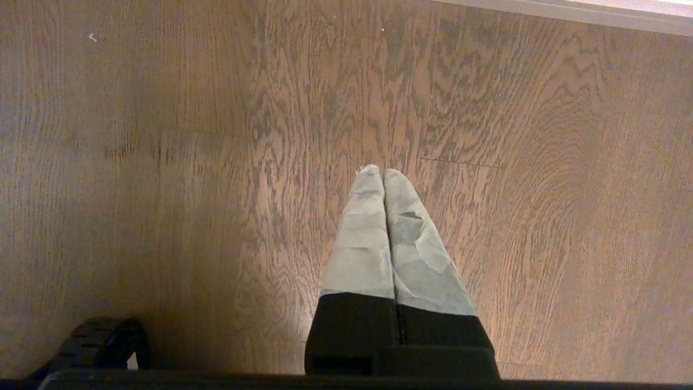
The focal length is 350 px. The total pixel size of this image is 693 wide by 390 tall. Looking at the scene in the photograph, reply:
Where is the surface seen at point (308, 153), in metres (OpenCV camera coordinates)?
(-0.059, -0.067, 0.519)

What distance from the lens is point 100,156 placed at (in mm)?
512

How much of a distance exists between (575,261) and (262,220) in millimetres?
507

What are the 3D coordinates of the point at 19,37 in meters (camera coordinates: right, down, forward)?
(-0.459, -0.224, 0.481)

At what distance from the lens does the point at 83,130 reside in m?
0.504

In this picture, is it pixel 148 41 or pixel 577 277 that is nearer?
pixel 148 41

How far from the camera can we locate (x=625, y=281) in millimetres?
574

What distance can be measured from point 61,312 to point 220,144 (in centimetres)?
37.6

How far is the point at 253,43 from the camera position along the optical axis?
490 mm

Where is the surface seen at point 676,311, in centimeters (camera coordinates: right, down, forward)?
(56.0, 19.3, 58.8)

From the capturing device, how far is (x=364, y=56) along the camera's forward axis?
19.54 inches

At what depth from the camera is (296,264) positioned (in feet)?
1.796

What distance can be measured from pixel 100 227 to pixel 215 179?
0.637ft

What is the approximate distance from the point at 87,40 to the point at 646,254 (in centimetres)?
91.8

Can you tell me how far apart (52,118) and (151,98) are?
0.150 metres

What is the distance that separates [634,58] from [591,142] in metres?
0.132

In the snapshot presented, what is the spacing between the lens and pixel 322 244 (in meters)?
0.542

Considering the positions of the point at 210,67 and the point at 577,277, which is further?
the point at 577,277

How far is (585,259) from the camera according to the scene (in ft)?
1.853

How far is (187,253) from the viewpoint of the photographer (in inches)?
21.26
